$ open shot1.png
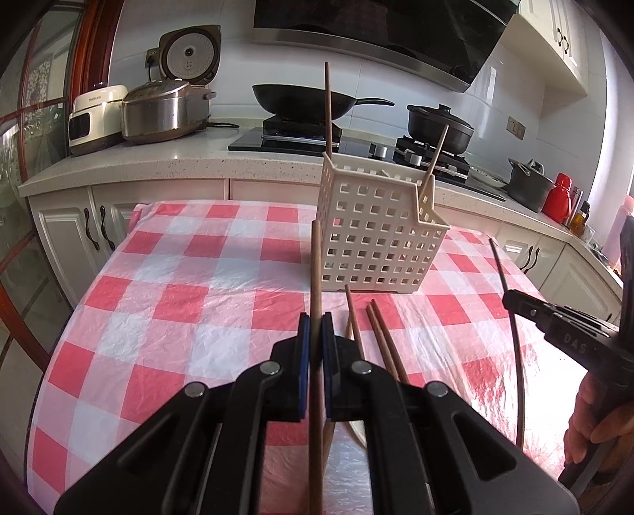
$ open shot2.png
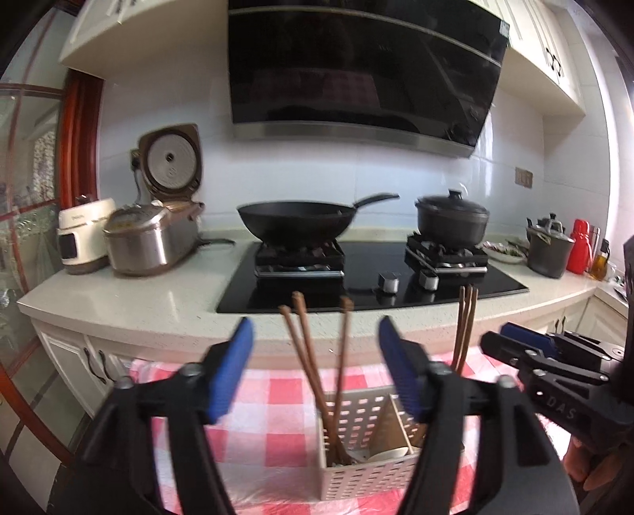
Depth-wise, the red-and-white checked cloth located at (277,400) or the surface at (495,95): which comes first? The red-and-white checked cloth located at (277,400)
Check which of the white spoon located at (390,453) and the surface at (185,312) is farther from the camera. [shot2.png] The surface at (185,312)
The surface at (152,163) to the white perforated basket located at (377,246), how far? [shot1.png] 443 mm
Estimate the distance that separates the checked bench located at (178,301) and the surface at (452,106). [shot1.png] 1289 mm
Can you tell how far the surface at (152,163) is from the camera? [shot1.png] 376 mm
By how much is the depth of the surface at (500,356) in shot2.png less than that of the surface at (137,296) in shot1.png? 103 mm
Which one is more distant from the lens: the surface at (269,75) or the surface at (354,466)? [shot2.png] The surface at (269,75)
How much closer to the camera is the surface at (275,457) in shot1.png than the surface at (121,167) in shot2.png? 618 mm
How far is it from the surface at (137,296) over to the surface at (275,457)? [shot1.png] 230 mm
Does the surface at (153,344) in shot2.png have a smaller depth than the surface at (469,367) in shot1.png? No
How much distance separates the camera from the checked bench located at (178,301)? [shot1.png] 243 mm
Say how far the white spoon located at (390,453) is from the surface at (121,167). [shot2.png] 1223 mm
